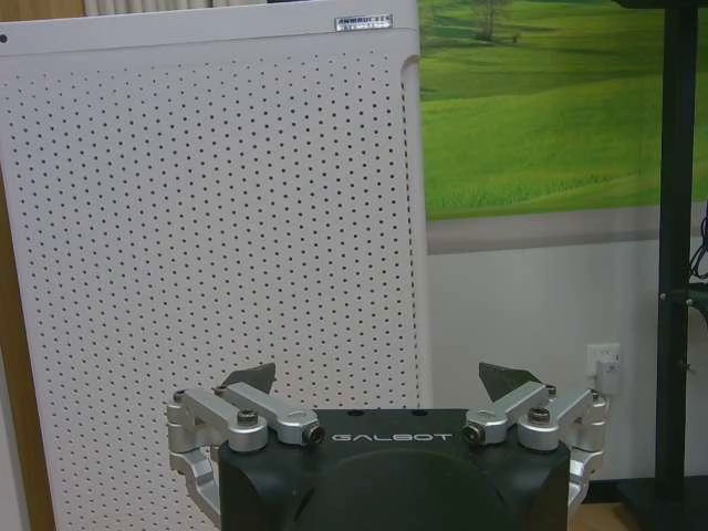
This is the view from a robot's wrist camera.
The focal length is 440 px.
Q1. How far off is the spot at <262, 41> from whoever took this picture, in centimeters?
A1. 52.9 cm.

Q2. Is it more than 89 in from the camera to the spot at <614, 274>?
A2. No.

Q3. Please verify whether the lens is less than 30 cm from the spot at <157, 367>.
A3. No.

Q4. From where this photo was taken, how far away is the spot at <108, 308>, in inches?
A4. 22.7 in.

